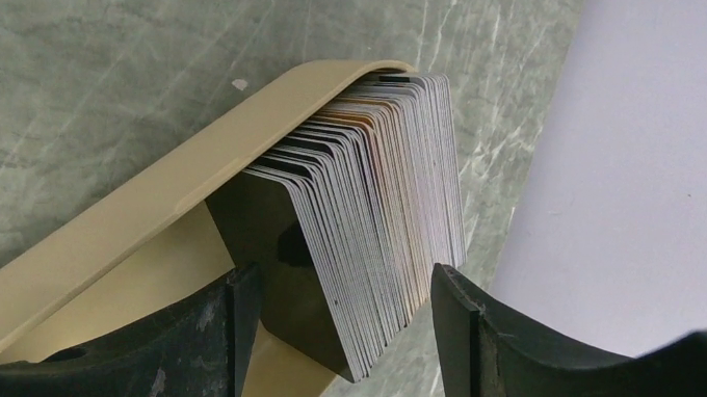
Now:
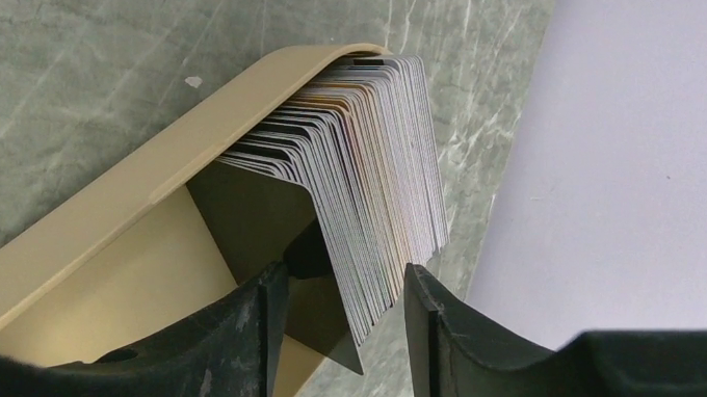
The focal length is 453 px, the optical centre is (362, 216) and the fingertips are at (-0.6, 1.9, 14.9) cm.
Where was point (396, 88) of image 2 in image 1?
[421, 106]
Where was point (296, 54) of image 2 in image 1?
[326, 68]
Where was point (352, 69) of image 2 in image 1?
[379, 85]
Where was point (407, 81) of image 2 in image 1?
[432, 99]
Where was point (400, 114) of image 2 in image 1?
[423, 132]
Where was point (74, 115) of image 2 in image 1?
[129, 112]
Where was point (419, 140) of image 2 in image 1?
[441, 158]
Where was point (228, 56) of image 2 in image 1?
[272, 61]
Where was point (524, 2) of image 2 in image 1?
[550, 19]
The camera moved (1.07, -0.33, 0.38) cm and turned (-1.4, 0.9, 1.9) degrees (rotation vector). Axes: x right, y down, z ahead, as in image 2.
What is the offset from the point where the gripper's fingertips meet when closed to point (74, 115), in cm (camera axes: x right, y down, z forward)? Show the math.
Match in image 1: (129, 112)
Lens distortion: small
Without the rotation = (129, 112) rotated by (1.4, -0.9, -1.9) degrees = (115, 107)
Disparity in x = 115 - 74 = 41 px
Pixels from centre = 115 - 362 = -247 px
Depth = (focal length * move right - pixels from centre * move ahead) / disparity = (453 * 1.07 - (-247) * 0.38) / 41 = (484.71 - (-93.86)) / 41 = 578.57 / 41 = 14.1 cm
Right of the camera = (x - centre x) * depth / focal length = (74 - 362) * 14.1 / 453 = -9.0 cm
Down from the camera = (y - centre y) * depth / focal length = (115 - 216) * 14.1 / 453 = -3.1 cm
From the fingertips = (right, down, depth) - fingertips = (-9.0, -3.1, 14.1) - (-0.6, 1.9, 14.9) = (-8.4, -5.0, -0.8) cm
Would the fingertips close on that exact spot? no
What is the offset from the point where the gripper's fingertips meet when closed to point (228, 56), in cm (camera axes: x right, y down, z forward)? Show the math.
Match in image 1: (272, 61)
Lens distortion: small
Without the rotation = (272, 61) rotated by (1.4, -0.9, -1.9) degrees = (258, 51)
Disparity in x = 258 - 228 = 30 px
Pixels from centre = 258 - 362 = -104 px
Depth = (focal length * move right - pixels from centre * move ahead) / disparity = (453 * 1.07 - (-104) * 0.38) / 30 = (484.71 - (-39.52)) / 30 = 524.23 / 30 = 17.5 cm
Right of the camera = (x - centre x) * depth / focal length = (228 - 362) * 17.5 / 453 = -5.2 cm
Down from the camera = (y - centre y) * depth / focal length = (56 - 216) * 17.5 / 453 = -6.2 cm
From the fingertips = (right, down, depth) - fingertips = (-5.2, -6.2, 17.5) - (-0.6, 1.9, 14.9) = (-4.6, -8.1, 2.6) cm
Would the fingertips close on that exact spot? no
